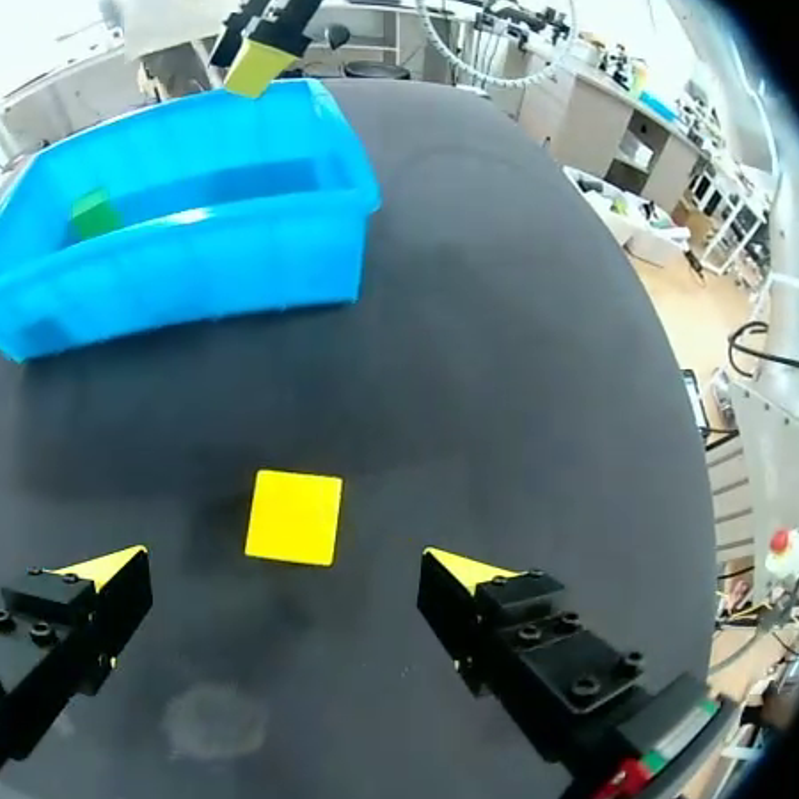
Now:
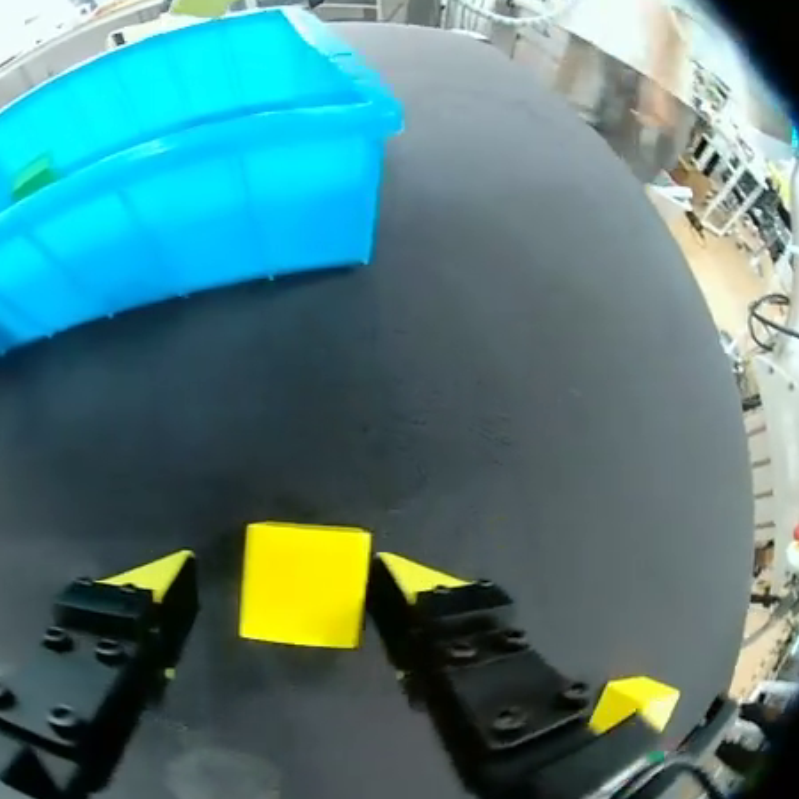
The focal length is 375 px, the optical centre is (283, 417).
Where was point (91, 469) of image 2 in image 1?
[130, 447]
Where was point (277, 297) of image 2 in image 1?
[287, 326]
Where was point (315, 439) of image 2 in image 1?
[307, 432]
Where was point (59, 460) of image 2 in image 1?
[102, 439]
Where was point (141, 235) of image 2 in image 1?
[188, 270]
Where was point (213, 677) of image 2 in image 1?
[211, 619]
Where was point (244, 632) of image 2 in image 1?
[241, 558]
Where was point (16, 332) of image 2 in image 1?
[75, 335]
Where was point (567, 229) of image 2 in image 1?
[536, 275]
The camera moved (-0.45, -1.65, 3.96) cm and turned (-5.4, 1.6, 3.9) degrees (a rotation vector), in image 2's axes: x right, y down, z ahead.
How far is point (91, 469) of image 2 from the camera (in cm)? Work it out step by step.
Same point in image 1: (130, 447)
Lens distortion: too large to triangulate
Depth by eye ~ 13.0 cm
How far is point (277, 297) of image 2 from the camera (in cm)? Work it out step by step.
Same point in image 1: (287, 326)
Lens distortion: small
Corrected for the turn = (287, 326) rotated by (5.4, -1.6, -3.9) degrees = (269, 288)
Shift in y = 288 - 297 = -9 px, too small to triangulate
Depth by eye ~ 13.9 cm
